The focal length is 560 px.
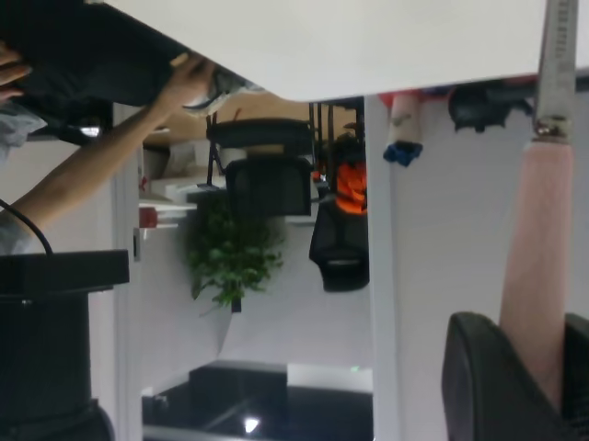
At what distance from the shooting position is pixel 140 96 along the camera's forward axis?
106.3cm

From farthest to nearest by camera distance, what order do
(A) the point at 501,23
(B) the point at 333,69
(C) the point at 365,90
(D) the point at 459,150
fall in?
(D) the point at 459,150 > (C) the point at 365,90 > (B) the point at 333,69 > (A) the point at 501,23

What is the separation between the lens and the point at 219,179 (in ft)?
10.65

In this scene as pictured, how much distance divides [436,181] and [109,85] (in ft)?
2.45

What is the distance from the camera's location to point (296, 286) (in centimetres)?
395.5

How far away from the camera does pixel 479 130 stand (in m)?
1.26

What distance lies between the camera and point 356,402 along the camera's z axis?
3.98 m

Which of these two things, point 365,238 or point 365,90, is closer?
point 365,90

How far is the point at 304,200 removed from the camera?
2728 mm

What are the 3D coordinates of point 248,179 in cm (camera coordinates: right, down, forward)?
(-26.0, -24.2, 283.8)

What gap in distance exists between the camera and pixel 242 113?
3.06 m

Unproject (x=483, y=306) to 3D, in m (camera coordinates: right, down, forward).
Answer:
(0.418, 0.181, 1.296)

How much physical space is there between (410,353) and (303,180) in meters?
1.47

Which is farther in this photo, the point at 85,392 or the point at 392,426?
the point at 392,426

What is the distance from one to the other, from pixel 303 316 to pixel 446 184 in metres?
2.74

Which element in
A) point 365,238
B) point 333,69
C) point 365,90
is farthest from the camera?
point 365,238

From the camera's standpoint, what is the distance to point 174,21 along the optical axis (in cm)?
38.1

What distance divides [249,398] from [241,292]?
867 mm

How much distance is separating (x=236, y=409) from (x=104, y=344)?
2.85 meters

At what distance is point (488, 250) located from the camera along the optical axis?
50.58 inches

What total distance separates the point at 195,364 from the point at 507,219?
3377mm

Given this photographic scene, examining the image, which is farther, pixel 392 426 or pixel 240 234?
pixel 240 234

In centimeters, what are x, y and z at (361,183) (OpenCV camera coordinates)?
(30.9, -22.6, 287.1)
